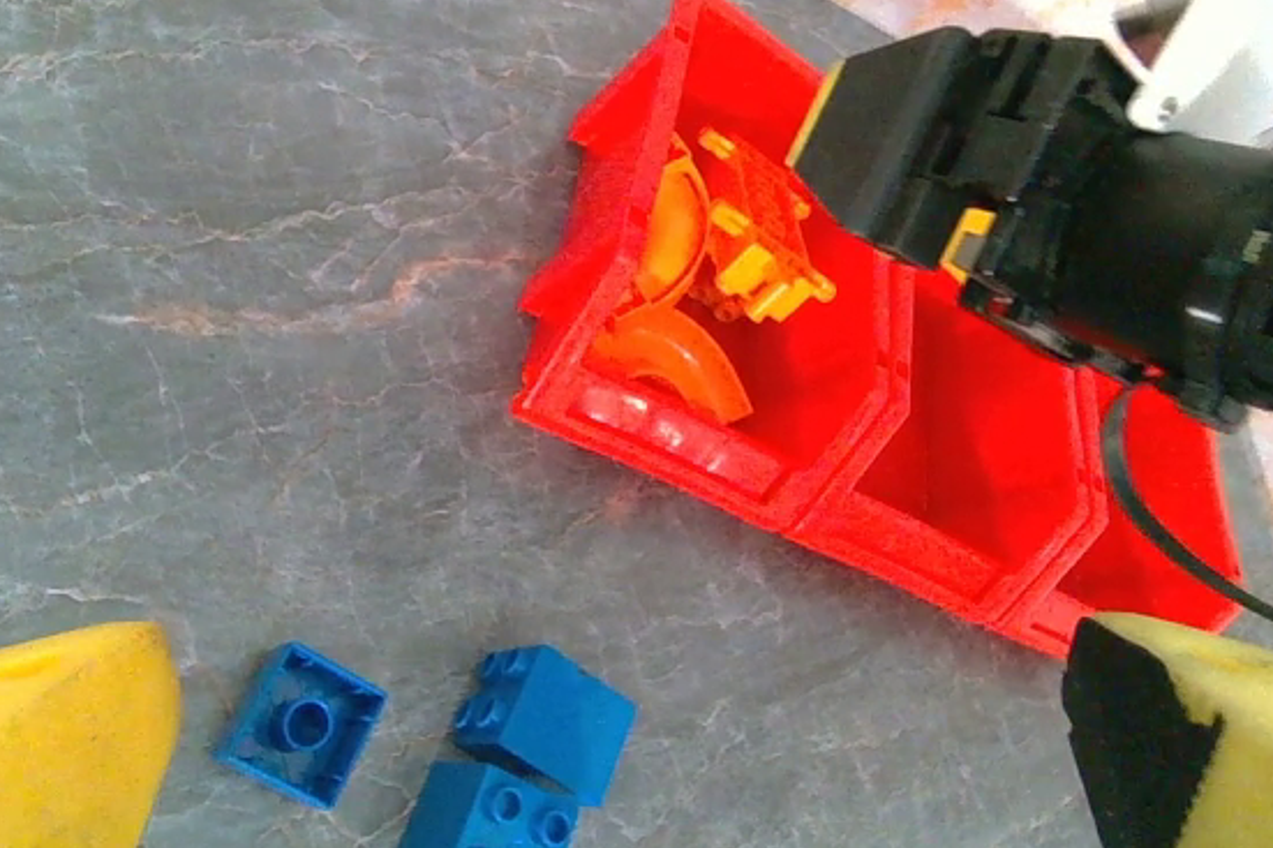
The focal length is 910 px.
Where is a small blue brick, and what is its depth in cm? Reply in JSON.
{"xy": [551, 719], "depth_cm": 26.5}
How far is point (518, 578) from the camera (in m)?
0.310
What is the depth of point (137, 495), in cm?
25.5
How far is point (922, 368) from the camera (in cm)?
47.0
